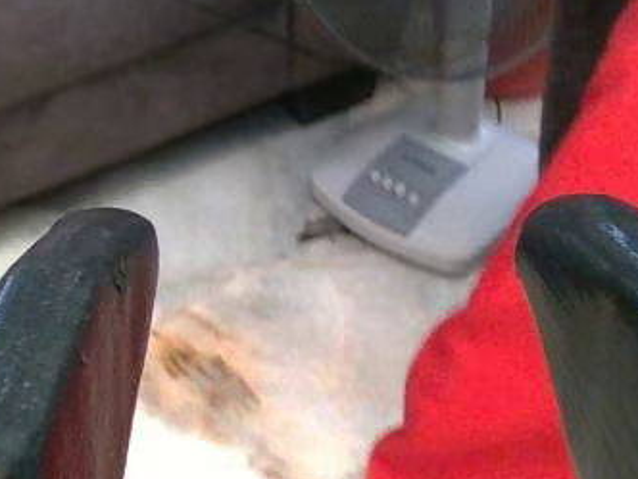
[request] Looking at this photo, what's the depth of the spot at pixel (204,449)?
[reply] ~0.738 m
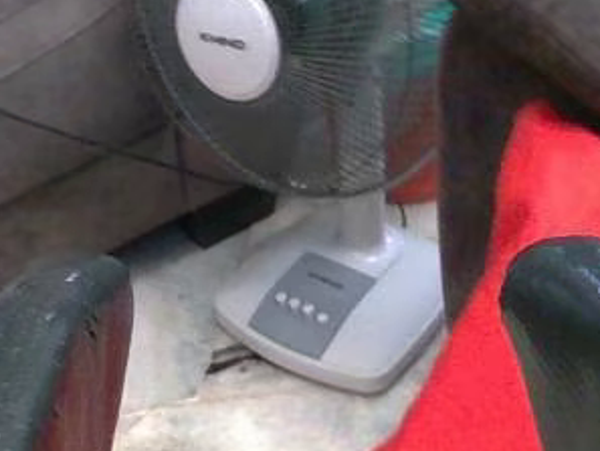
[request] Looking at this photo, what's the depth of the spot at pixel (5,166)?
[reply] ~0.764 m
